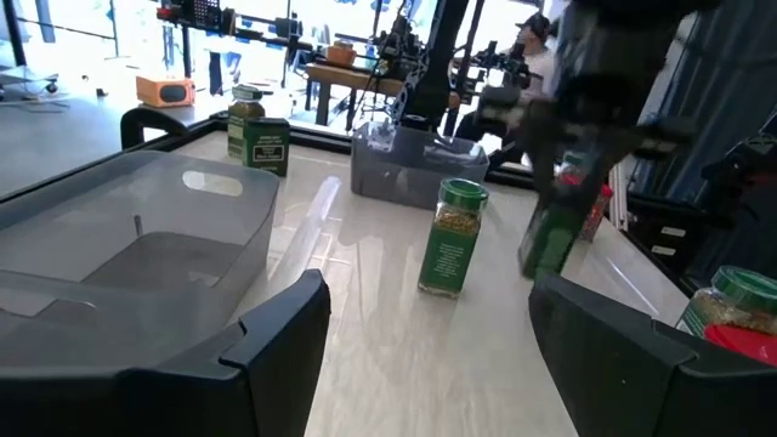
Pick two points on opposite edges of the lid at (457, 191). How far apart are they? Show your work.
Physical size ≈ 4.4 cm
Edges: (441, 187), (485, 200)
Apparent size = √((485 − 441)² + (200 − 187)²) = 46 px
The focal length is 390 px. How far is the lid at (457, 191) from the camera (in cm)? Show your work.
Depth = focal length × physical size / apparent size = 390 × 4.4 / 46 = 37.3 cm
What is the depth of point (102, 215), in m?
0.400
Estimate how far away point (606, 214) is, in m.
0.781
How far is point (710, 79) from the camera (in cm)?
182.0
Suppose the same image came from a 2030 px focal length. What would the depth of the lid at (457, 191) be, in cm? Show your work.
Depth = focal length × physical size / apparent size = 2030 × 4.4 / 46 = 194.2 cm
